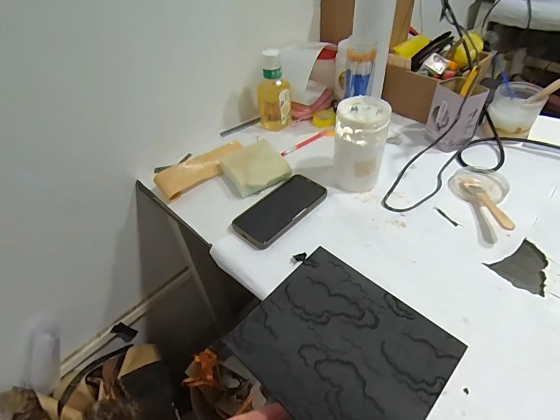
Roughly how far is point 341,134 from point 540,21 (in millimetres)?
1289

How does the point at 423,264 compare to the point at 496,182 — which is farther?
the point at 496,182

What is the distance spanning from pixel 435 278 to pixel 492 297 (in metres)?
0.071

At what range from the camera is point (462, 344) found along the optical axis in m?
0.393

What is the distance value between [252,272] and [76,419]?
21.15 inches

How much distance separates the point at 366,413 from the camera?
354 mm

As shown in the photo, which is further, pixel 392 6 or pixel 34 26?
pixel 392 6

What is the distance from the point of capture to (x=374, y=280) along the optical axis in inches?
18.04

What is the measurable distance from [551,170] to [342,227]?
15.44 inches

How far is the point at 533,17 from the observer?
1.255 metres

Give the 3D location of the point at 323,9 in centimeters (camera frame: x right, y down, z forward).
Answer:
(10.5, -48.1, 80.2)

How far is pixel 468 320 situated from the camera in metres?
0.413

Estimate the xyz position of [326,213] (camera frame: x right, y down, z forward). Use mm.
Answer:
(78, 5, 552)

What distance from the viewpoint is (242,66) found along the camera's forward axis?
718 mm

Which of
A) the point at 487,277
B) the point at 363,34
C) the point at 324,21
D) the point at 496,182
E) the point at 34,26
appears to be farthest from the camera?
the point at 324,21

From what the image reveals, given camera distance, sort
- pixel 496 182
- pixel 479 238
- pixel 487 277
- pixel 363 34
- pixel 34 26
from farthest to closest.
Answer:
pixel 363 34, pixel 496 182, pixel 479 238, pixel 487 277, pixel 34 26

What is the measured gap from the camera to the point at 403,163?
0.628 metres

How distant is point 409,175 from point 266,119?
33.5 centimetres

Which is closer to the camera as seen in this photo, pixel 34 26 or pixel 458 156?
pixel 34 26

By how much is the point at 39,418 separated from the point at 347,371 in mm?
670

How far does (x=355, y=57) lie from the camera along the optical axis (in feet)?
2.063

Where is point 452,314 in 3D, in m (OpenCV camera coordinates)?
(0.217, 0.131, 0.419)

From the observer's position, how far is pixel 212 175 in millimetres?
637
